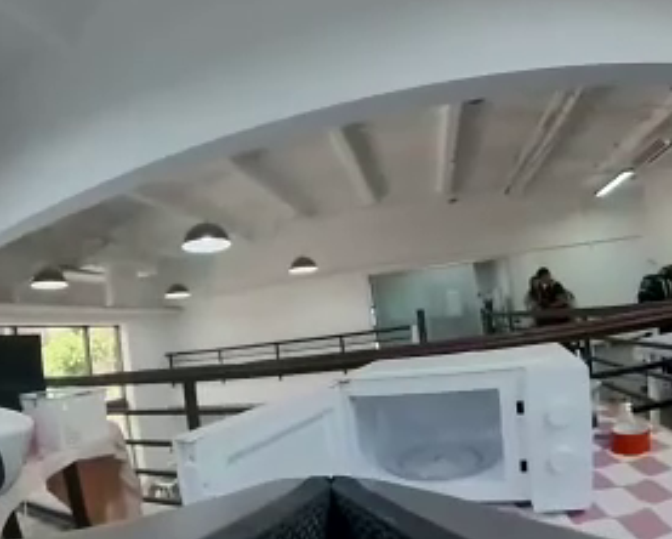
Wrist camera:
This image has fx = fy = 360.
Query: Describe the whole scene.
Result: An open, empty white microwave sits on a pink-and-white checkered surface, with a dark gripper at the bottom edge of the view. Behind it, dark railings run across a spacious room with dome-shaped hanging lamps and a beamed ceiling. A person in dark clothing is visible in the background on the right, and a window lets in daylight on the left.
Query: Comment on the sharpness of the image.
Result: The image is somewhat soft and blurry, with little fine detail in the background.
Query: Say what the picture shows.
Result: A white microwave with its door open stands on a checkered surface in front of dark railings in a large, white-walled room.
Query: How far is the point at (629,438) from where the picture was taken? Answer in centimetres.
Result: Looks like 62 centimetres.
